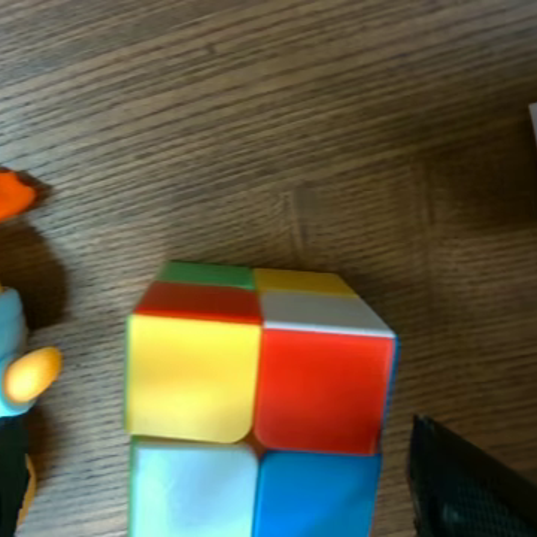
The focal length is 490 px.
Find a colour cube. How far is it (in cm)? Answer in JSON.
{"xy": [260, 345], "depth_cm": 8.9}
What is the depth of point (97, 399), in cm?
14.7
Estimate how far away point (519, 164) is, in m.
0.132
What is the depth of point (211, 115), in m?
0.129
